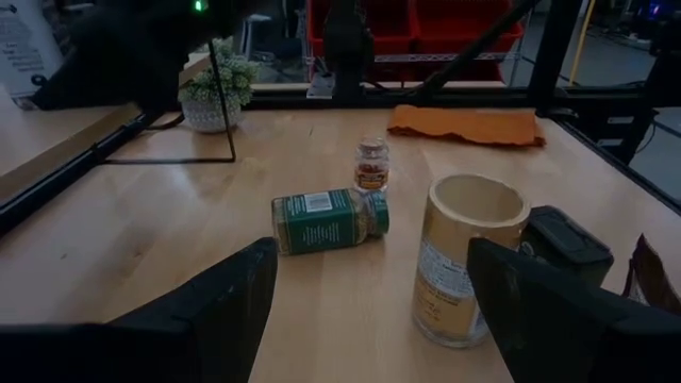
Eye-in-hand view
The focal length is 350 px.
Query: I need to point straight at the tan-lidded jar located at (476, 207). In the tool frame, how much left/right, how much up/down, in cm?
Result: Right: 7.7 cm, down: 3.0 cm.
